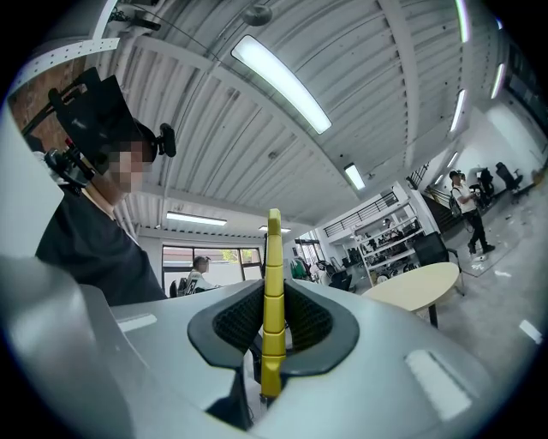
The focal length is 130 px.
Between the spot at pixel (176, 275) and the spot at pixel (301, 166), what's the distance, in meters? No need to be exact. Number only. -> 4.3
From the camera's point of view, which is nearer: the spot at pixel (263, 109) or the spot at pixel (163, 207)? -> spot at pixel (263, 109)
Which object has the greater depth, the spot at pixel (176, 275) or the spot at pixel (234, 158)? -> spot at pixel (176, 275)
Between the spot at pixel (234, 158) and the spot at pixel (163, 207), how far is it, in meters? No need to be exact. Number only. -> 1.8
